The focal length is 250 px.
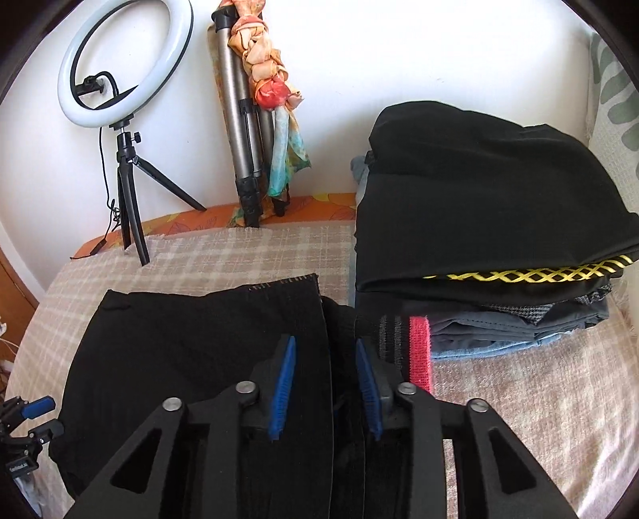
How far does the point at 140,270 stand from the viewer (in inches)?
11.21

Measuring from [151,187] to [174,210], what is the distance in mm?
68

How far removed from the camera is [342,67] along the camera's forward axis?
8.87 inches

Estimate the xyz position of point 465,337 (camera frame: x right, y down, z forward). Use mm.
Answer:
(93, 40, 137)

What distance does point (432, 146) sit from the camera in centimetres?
19.1

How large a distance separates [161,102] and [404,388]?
17.60 inches

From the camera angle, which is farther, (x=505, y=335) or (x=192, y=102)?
(x=192, y=102)

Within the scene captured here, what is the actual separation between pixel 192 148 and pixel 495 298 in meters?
0.422

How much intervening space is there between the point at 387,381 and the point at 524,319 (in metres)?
0.120

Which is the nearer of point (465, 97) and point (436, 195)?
point (436, 195)

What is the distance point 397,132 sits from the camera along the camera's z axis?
0.206 m

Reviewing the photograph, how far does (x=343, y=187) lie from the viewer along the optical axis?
35.6 centimetres

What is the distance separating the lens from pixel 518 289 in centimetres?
11.2

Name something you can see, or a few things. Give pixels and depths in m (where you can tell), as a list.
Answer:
- small tripod (126, 150)
- pants (191, 359): 0.157 m
- scarf (280, 143): 0.246 m

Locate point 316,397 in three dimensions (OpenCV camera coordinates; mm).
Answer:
(-3, 67, 124)

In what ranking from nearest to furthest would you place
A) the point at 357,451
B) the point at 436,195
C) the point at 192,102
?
the point at 357,451 → the point at 436,195 → the point at 192,102

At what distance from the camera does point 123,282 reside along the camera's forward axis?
274mm

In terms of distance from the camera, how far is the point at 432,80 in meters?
0.220
